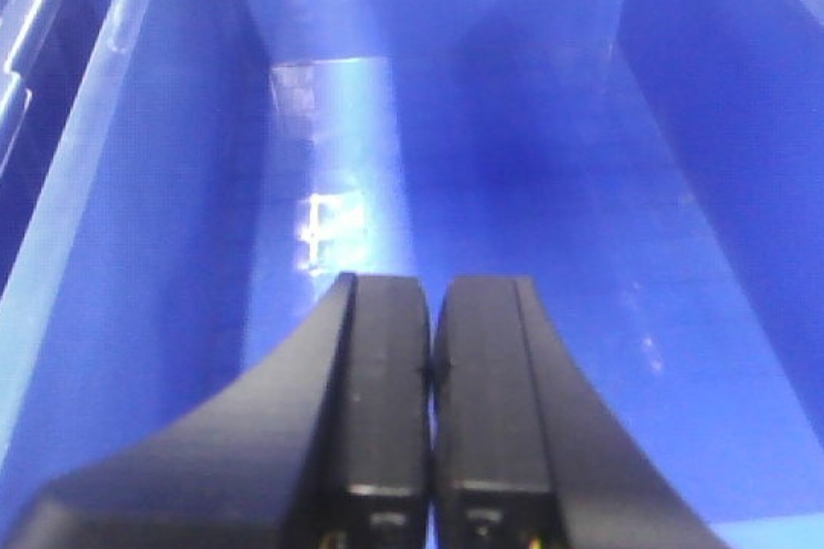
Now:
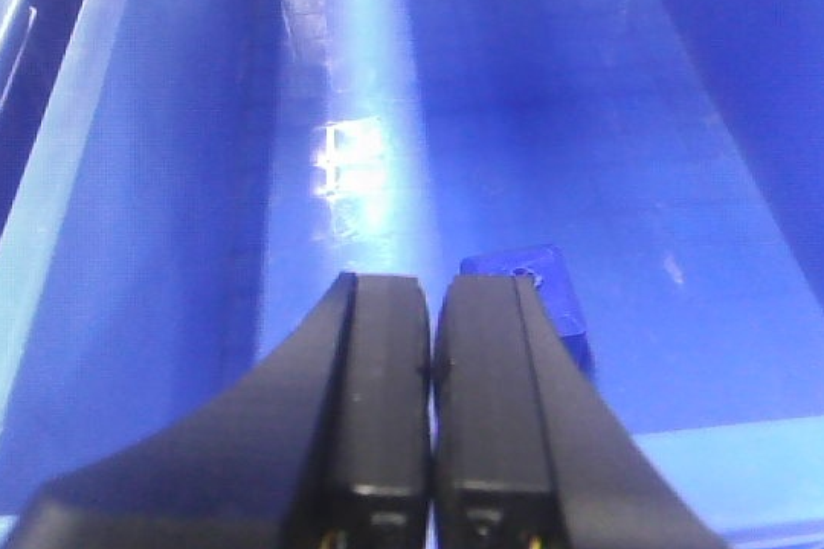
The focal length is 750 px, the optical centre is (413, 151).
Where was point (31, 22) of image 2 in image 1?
[27, 103]
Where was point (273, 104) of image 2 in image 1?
[260, 177]
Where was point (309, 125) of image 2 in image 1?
[293, 199]
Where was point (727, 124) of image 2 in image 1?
[701, 204]
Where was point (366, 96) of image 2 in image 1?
[351, 170]
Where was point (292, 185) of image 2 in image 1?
[275, 259]
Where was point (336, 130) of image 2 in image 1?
[320, 204]
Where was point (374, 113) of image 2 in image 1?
[358, 187]
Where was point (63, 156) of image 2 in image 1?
[54, 242]
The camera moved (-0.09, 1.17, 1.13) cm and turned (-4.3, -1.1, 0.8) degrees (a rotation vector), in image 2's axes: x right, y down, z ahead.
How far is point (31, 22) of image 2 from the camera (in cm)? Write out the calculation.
Same point in image 1: (27, 103)
Lens distortion: small
Corrected for the turn = (27, 103) rotated by (4.3, 1.1, -0.8) degrees = (41, 52)
Disparity in y = 52 - 22 = 30 px
Pixels from centre = 52 - 151 = -99 px
Depth = (focal length * move down - pixels from centre * move ahead) / disparity = (750 * 1.17 - (-99) * 1.13) / 30 = (877.5 - (-111.87)) / 30 = 989.37 / 30 = 33.0 cm
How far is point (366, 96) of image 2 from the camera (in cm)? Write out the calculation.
Same point in image 1: (351, 170)
Lens distortion: small
Corrected for the turn = (351, 170) rotated by (4.3, 1.1, -0.8) degrees = (365, 114)
Disparity in y = 114 - 96 = 18 px
Pixels from centre = 114 - 151 = -37 px
Depth = (focal length * move down - pixels from centre * move ahead) / disparity = (750 * 1.17 - (-37) * 1.13) / 18 = (877.5 - (-41.81)) / 18 = 919.31 / 18 = 51.1 cm
